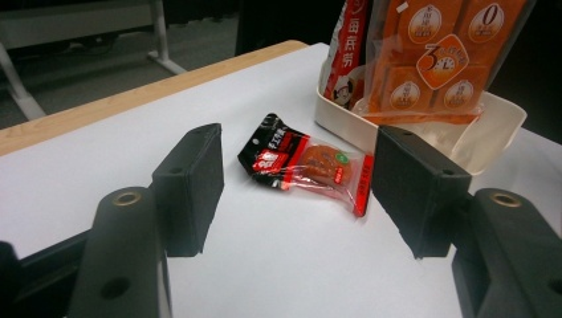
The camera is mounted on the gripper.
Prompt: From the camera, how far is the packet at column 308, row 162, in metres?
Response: 0.332 metres

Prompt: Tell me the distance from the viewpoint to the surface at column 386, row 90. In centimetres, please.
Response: 34.4 centimetres

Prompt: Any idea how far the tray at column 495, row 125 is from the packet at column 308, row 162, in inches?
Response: 10.3 inches

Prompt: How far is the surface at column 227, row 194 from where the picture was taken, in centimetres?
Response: 30.7 centimetres

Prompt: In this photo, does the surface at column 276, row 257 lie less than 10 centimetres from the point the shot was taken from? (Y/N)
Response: N

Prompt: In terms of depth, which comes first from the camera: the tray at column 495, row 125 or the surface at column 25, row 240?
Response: the surface at column 25, row 240

